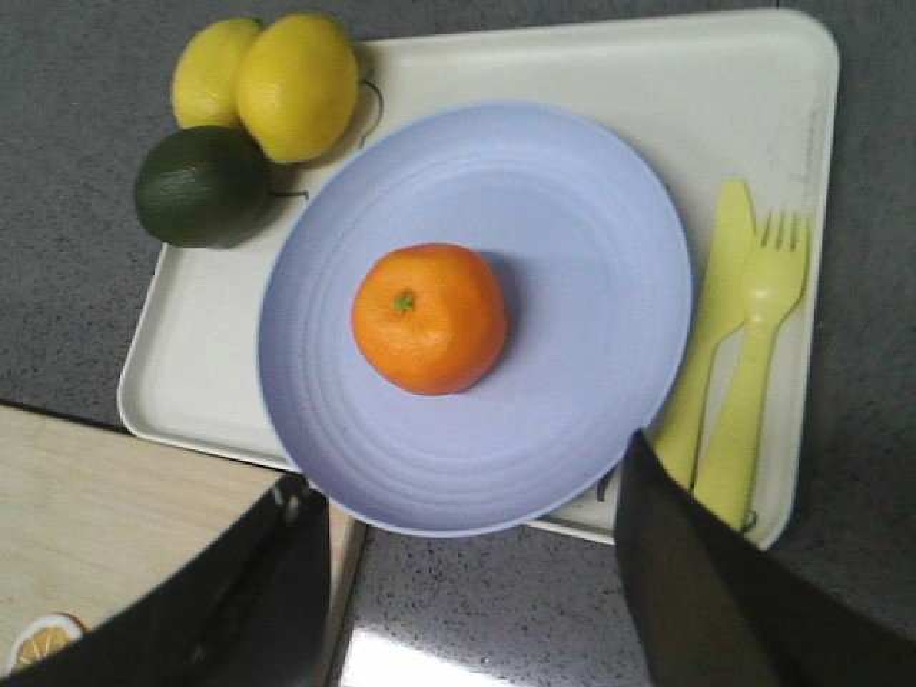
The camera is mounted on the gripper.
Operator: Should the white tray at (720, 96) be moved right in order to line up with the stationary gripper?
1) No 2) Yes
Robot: 1) No
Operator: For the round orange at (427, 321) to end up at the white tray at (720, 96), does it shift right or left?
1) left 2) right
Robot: 2) right
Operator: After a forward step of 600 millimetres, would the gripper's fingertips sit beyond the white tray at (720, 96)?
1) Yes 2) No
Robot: 1) Yes
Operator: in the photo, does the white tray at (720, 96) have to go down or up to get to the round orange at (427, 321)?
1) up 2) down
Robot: 2) down
